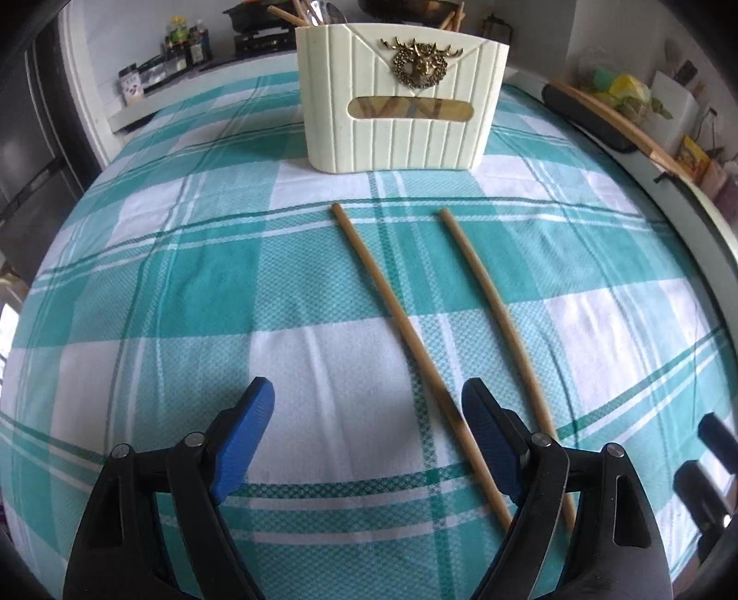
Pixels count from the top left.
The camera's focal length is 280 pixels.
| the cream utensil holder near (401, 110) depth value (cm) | 17.2 |
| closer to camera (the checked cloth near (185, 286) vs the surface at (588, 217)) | checked cloth near (185, 286) |
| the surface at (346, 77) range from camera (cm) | 14.5 |
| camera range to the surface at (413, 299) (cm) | 15.0 |
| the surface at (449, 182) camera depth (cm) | 21.4 |
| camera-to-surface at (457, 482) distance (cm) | 10.0 |
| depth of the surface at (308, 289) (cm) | 15.2 |
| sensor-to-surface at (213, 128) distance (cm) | 29.7 |
